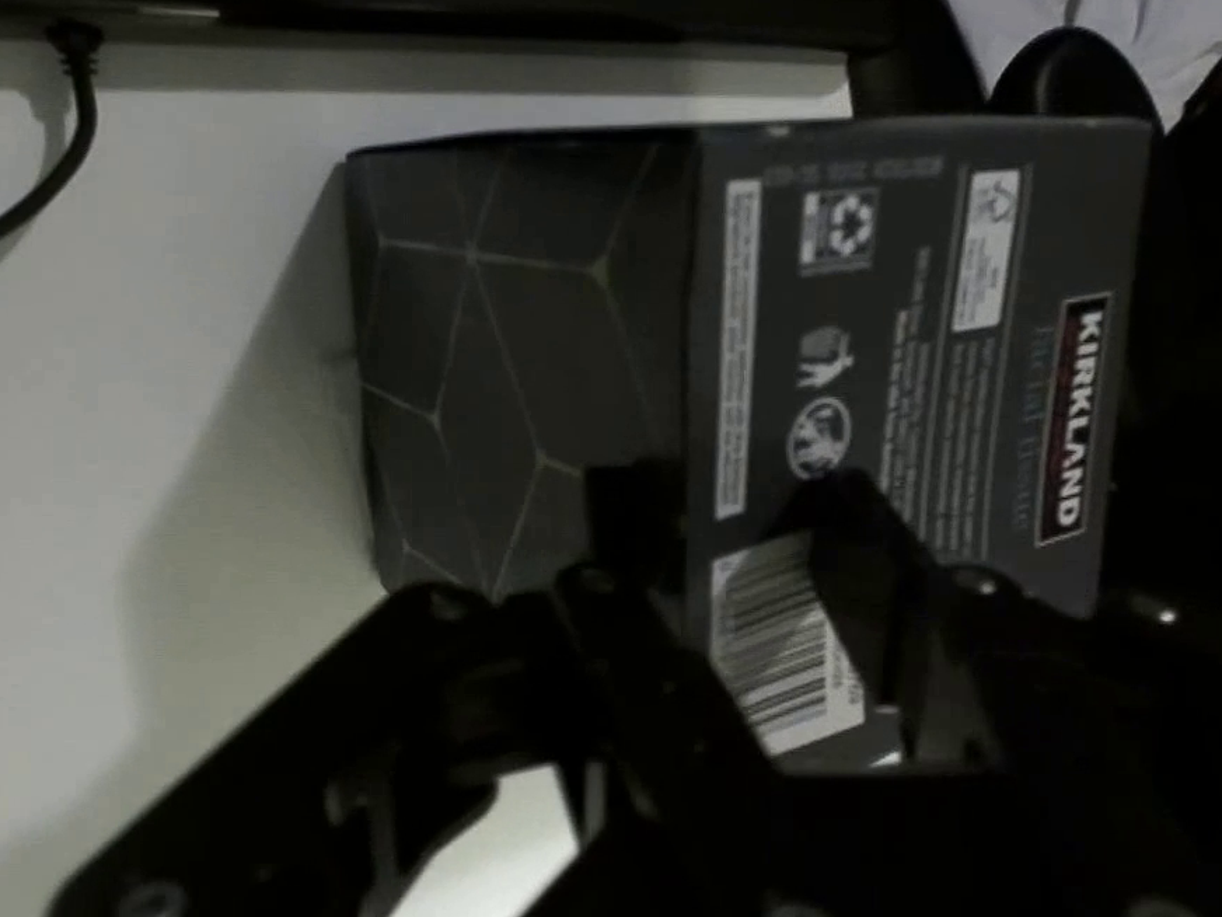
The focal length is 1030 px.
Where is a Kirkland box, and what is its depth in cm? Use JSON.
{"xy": [688, 316], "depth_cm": 14.1}
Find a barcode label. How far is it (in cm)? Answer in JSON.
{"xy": [777, 648], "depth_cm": 16.5}
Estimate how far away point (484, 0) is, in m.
0.234
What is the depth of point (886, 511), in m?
0.149
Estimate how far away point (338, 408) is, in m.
0.259
